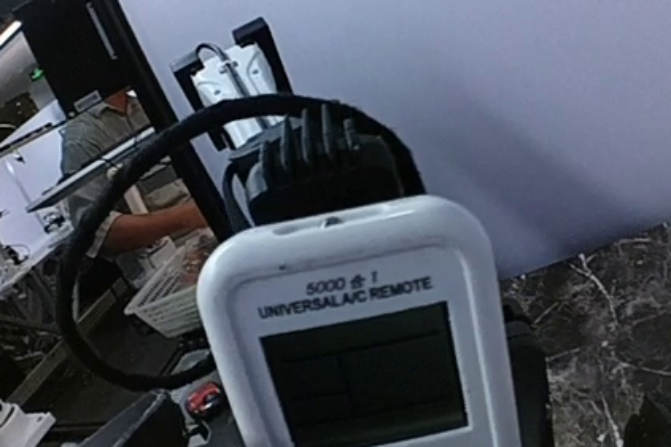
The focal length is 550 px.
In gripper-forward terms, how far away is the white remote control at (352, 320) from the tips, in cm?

Approx. 0.5 centimetres.

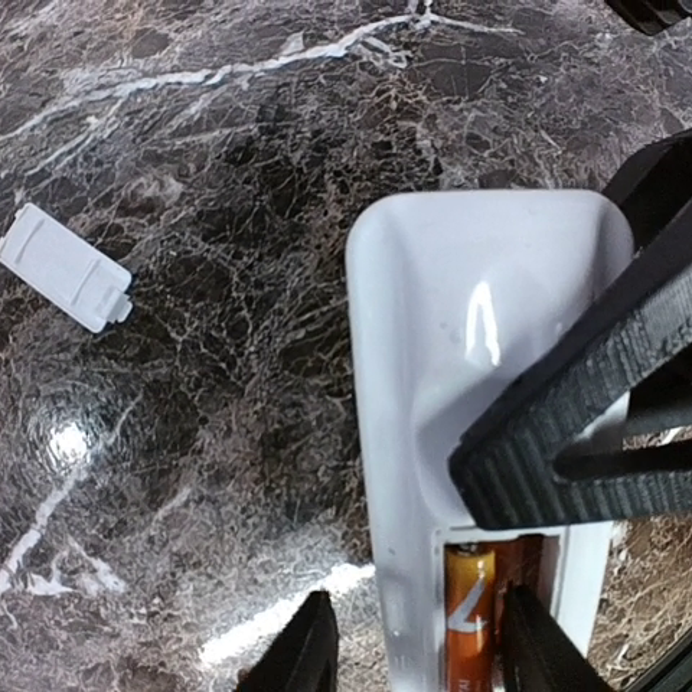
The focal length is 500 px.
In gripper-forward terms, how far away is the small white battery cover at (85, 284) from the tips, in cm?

Approx. 7.7 centimetres.

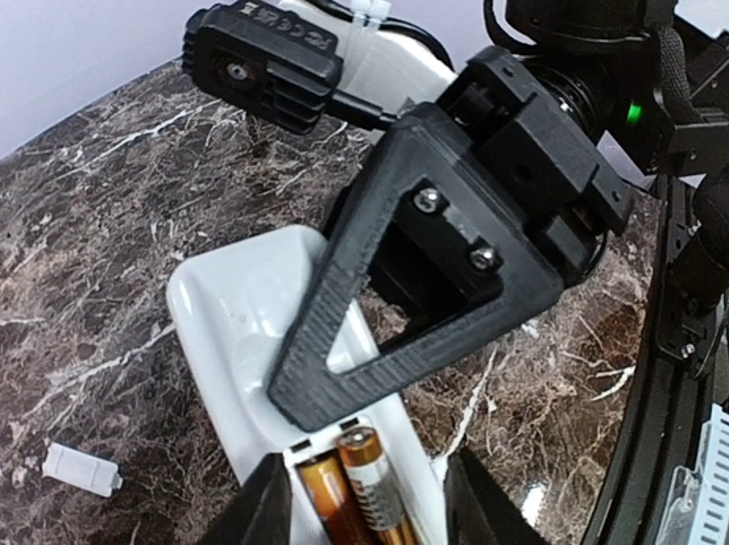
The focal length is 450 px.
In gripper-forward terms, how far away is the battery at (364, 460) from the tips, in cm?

Approx. 0.5 centimetres.

